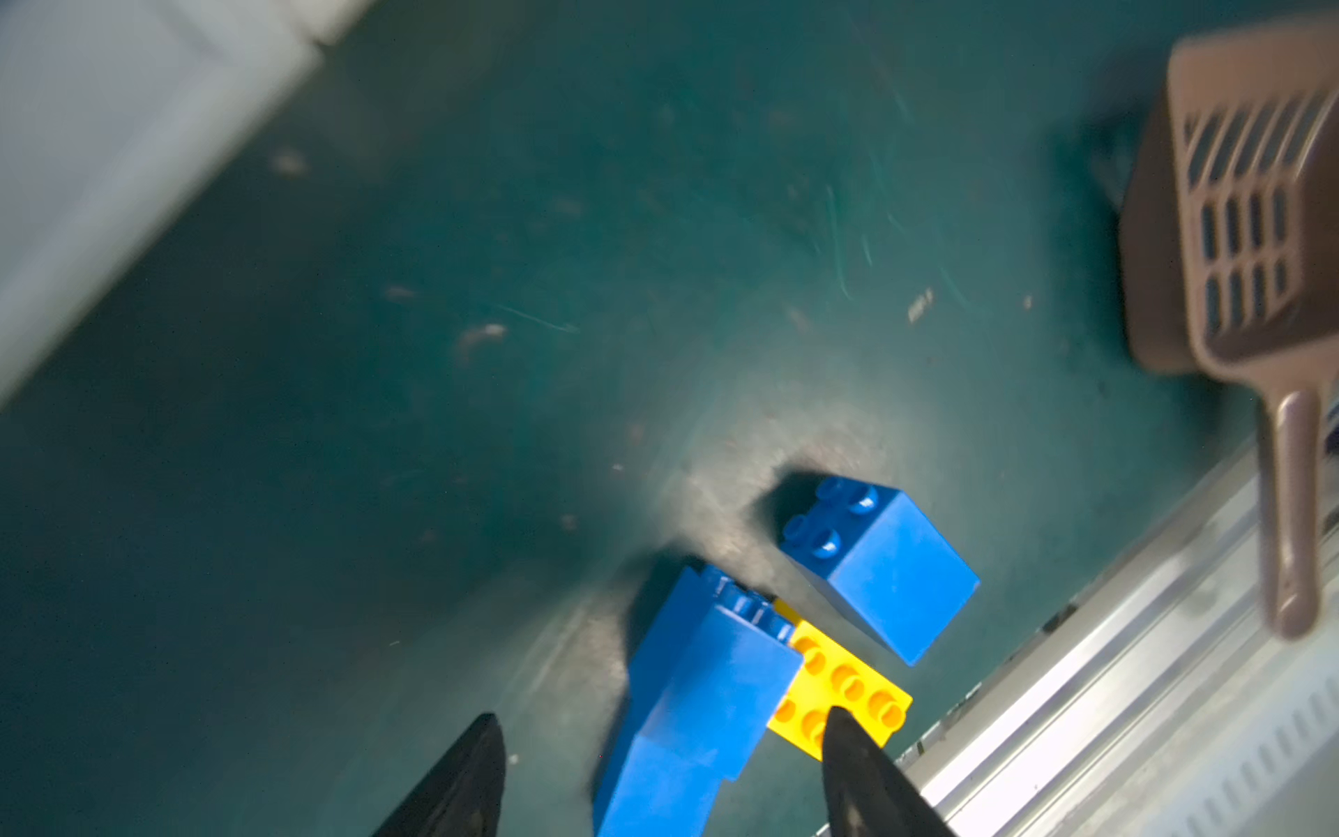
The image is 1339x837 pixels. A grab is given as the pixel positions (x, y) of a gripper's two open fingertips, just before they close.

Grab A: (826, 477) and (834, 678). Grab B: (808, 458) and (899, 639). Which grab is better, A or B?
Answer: B

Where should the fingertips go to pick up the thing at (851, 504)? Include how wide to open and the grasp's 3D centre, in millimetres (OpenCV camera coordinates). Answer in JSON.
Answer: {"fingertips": [[799, 617], [909, 482]], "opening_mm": 55, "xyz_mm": [63, 31, 153]}

